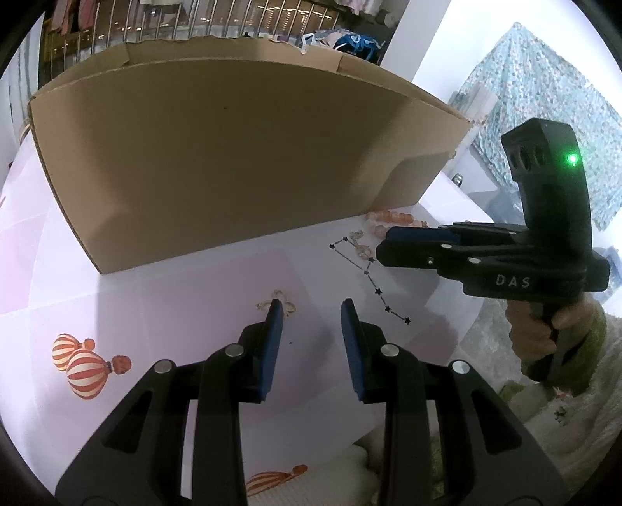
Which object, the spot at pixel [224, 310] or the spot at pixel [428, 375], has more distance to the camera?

Farther: the spot at pixel [224, 310]

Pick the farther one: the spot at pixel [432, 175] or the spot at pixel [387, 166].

The spot at pixel [432, 175] is further.

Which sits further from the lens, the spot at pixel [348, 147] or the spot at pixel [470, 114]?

The farther one is the spot at pixel [470, 114].

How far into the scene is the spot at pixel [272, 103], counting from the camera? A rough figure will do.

About 8 centimeters from the camera.

